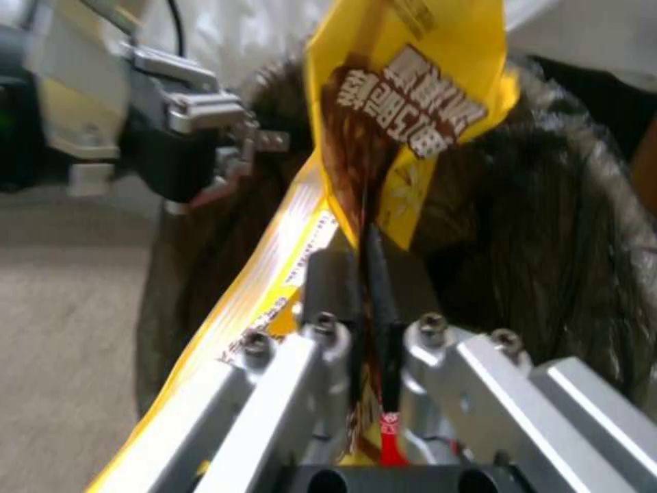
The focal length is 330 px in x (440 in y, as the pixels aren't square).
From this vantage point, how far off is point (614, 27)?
16 in
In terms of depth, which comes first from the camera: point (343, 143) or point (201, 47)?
point (343, 143)
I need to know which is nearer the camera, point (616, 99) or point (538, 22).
point (538, 22)
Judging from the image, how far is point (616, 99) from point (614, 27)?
4 in
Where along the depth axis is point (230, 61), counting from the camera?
17 in
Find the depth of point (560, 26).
15 in
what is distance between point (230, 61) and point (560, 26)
16 in
